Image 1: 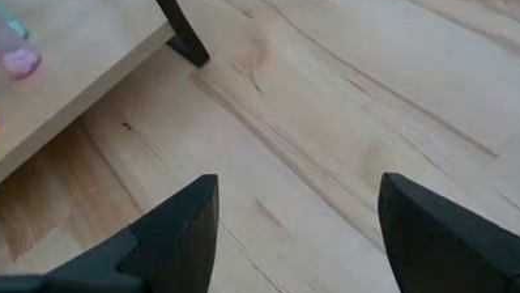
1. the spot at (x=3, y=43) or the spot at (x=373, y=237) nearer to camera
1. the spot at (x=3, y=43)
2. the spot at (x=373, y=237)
2
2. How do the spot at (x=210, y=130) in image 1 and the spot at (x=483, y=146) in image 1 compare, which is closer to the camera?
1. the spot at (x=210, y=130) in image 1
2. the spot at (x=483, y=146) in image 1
2
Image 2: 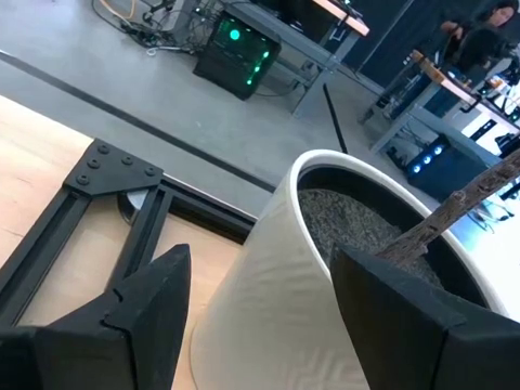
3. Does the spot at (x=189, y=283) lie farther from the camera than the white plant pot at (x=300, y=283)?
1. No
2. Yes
1
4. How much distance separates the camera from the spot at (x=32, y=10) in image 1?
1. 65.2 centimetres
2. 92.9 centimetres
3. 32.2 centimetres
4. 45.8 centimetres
3
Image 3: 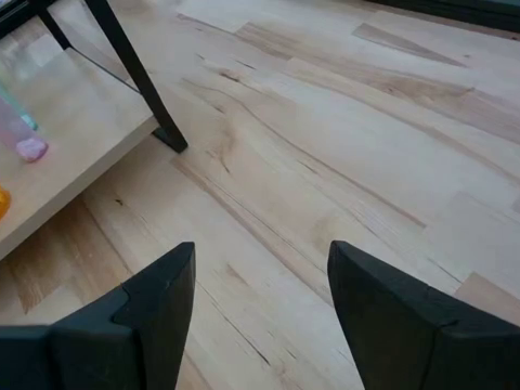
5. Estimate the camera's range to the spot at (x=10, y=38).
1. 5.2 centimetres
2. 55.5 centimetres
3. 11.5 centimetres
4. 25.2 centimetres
2
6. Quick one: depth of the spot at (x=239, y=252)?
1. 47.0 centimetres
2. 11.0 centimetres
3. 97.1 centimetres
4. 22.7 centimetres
4
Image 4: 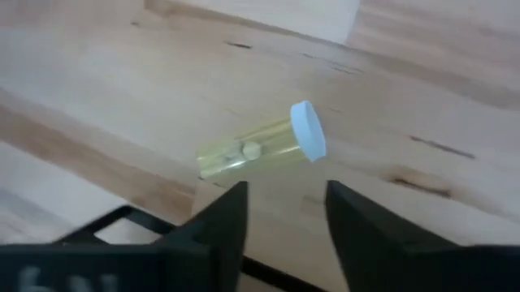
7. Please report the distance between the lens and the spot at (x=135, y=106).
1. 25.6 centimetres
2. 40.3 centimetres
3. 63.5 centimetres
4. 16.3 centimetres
4
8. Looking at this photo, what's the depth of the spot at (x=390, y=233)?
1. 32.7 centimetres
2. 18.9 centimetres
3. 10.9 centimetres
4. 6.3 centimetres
4
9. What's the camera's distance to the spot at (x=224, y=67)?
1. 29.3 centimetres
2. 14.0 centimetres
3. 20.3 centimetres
2
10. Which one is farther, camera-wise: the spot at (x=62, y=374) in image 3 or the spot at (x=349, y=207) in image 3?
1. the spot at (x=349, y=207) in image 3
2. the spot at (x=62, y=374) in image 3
1
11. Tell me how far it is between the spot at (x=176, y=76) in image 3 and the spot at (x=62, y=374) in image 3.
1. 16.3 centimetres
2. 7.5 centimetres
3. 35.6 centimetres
3
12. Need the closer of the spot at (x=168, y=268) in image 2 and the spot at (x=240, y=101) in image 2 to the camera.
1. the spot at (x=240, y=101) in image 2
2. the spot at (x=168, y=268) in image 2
2
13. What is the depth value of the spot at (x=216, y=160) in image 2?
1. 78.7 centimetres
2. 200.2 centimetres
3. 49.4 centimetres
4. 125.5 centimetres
2
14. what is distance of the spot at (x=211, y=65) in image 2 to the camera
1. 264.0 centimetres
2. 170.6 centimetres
1
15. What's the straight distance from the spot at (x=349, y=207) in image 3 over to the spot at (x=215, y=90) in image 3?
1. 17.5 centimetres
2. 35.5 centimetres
1
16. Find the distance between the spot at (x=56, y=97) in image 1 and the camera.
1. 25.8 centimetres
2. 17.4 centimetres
1
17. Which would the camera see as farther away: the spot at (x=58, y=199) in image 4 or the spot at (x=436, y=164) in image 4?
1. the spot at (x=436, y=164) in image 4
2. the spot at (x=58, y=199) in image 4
2
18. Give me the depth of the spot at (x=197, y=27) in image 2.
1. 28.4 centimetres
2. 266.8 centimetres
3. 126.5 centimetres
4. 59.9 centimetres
2
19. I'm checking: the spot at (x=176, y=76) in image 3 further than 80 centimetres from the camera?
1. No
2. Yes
1
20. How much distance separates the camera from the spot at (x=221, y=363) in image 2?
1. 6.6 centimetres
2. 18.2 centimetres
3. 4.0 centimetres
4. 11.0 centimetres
2
